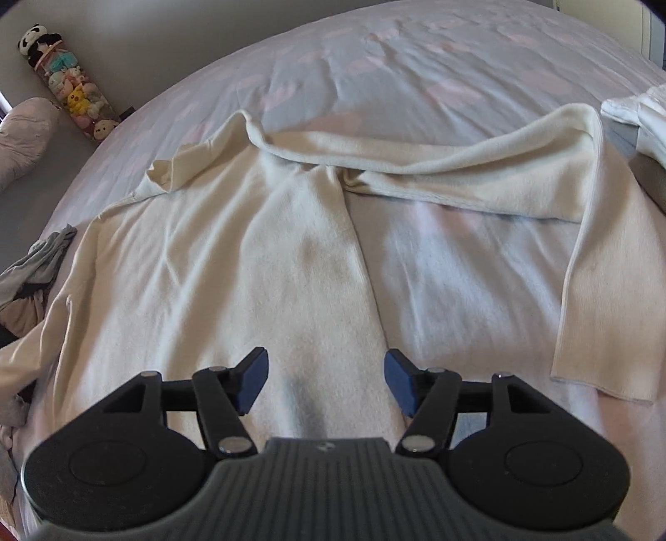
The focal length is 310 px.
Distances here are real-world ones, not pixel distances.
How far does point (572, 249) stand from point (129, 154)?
0.796 m

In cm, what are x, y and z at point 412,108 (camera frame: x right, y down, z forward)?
(8.9, -19.0, 29.8)

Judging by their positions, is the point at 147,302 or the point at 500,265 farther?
the point at 147,302

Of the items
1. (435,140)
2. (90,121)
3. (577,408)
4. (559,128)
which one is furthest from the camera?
(90,121)

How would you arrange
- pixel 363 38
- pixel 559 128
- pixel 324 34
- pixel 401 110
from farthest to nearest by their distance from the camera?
pixel 324 34 → pixel 363 38 → pixel 401 110 → pixel 559 128

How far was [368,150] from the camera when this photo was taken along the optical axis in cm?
26.4

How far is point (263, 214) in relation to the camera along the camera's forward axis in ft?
0.894

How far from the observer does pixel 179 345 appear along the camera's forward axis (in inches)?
8.87

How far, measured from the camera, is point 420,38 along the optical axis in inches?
16.65

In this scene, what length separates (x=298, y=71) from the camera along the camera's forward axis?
46.9 centimetres

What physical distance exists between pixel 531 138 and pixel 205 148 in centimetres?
34.9

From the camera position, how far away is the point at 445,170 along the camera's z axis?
0.226 metres

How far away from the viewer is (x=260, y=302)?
22.2cm

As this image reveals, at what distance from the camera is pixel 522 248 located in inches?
7.04

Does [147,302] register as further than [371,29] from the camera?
No

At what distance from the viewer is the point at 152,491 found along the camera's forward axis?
1.52 inches

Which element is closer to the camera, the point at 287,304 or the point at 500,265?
the point at 500,265

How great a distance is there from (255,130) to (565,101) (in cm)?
36.7

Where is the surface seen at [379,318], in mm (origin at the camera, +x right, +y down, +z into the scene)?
(29, 23, 187)

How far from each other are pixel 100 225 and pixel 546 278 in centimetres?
55.7

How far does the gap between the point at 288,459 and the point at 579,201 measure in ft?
0.794

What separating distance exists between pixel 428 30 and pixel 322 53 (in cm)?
22.2

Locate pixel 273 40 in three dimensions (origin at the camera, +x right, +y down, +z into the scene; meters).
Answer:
(-0.184, -0.765, 0.758)
